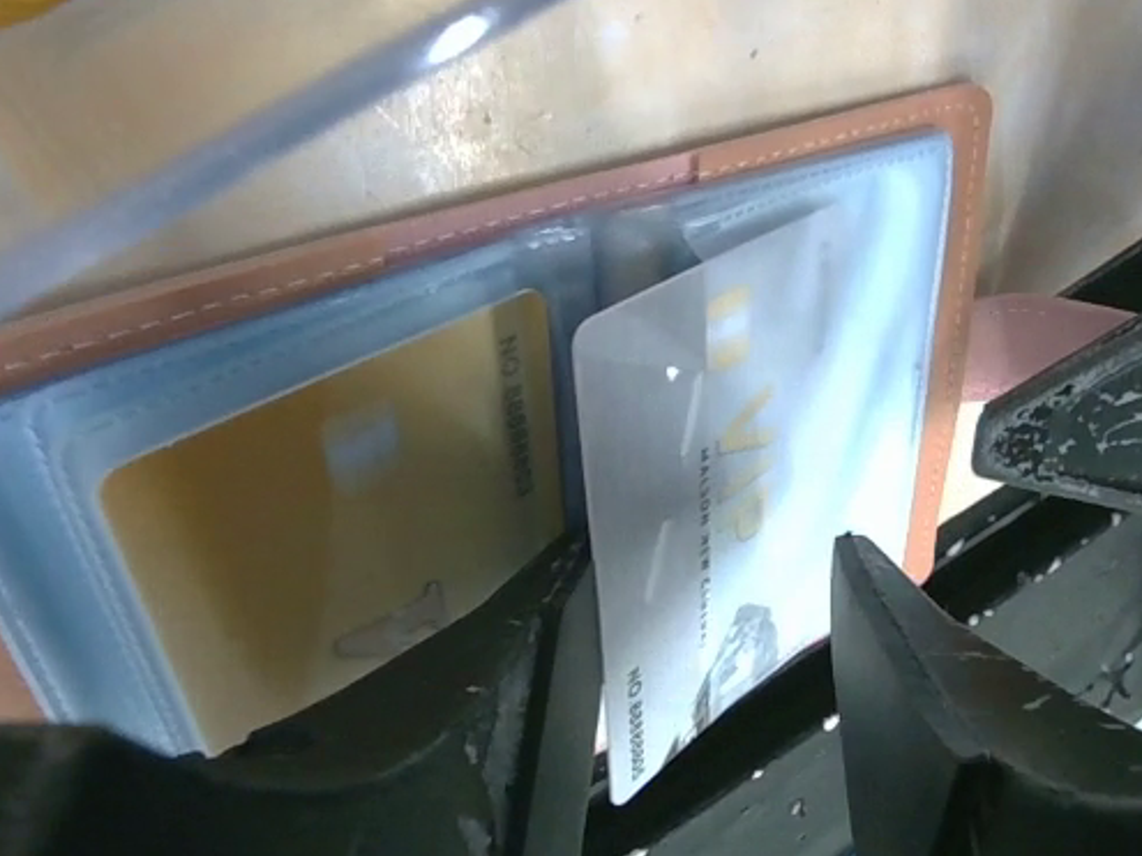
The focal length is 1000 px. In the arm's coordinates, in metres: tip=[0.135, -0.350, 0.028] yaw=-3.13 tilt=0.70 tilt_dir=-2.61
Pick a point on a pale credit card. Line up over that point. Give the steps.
Pale credit card: pixel (753, 368)
Spot straight below the gripper: (689, 542)
Gap right in the picture ≈ 0.013 m
Gap up in the picture ≈ 0.025 m
Picture right, in the arm's axes = (cos(yaw), sin(yaw)) = (cos(-3.13), sin(-3.13)) = (-1.000, -0.012)
Picture up, in the arm's axes = (-sin(yaw), cos(yaw)) = (0.012, -1.000)
Move = gap right × picture right + gap up × picture up = 0.013 × (-1.000, -0.012) + 0.025 × (0.012, -1.000) = (-0.013, -0.025) m
Goal = tip + move = (0.135, -0.350) + (-0.013, -0.025) = (0.122, -0.375) m
Distance to move = √((-0.013)² + (-0.025)²) = 0.028 m
Lined up before moving (within 0.02 m)? 0.028 ≥ 0.02, so no
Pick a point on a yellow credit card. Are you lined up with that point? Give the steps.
Yellow credit card: pixel (331, 522)
Spot straight below the gripper: (689, 542)
Gap right in the picture ≈ -0.049 m
Gap up in the picture ≈ 0.021 m
Picture right, in the arm's axes = (cos(yaw), sin(yaw)) = (cos(-3.13), sin(-3.13)) = (-1.000, -0.012)
Picture up, in the arm's axes = (-sin(yaw), cos(yaw)) = (0.012, -1.000)
Move = gap right × picture right + gap up × picture up = -0.049 × (-1.000, -0.012) + 0.021 × (0.012, -1.000) = (0.049, -0.020) m
Goal = tip + move = (0.135, -0.350) + (0.049, -0.020) = (0.184, -0.370) m
Distance to move = √(0.049² + (-0.020)²) = 0.053 m
Lined up (within 0.02 m)? 0.053 ≥ 0.02, so no
